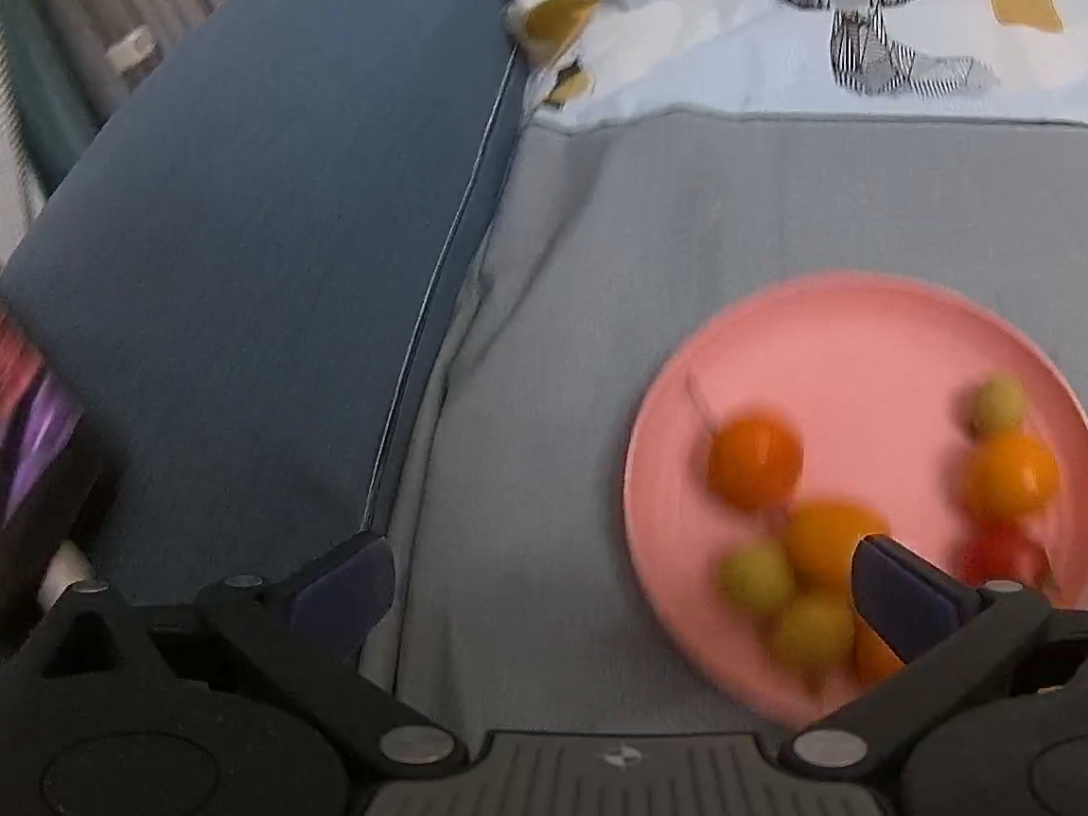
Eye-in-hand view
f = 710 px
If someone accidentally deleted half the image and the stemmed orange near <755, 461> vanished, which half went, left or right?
right
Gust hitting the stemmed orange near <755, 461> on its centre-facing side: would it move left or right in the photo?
right
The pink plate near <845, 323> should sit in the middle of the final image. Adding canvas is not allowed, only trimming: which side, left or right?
left
